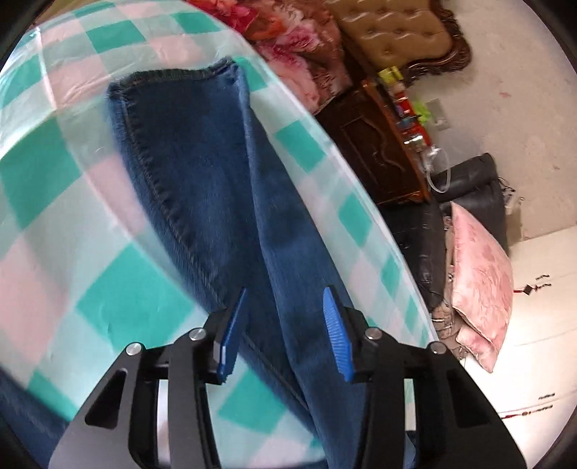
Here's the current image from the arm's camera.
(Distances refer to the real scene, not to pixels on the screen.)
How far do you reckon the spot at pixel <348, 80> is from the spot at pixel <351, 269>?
about 907 mm
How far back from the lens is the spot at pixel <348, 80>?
about 767 mm
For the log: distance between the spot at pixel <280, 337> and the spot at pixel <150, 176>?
about 144 mm
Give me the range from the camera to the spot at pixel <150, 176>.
about 117 mm
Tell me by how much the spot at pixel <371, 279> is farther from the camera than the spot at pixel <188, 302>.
about 146 mm
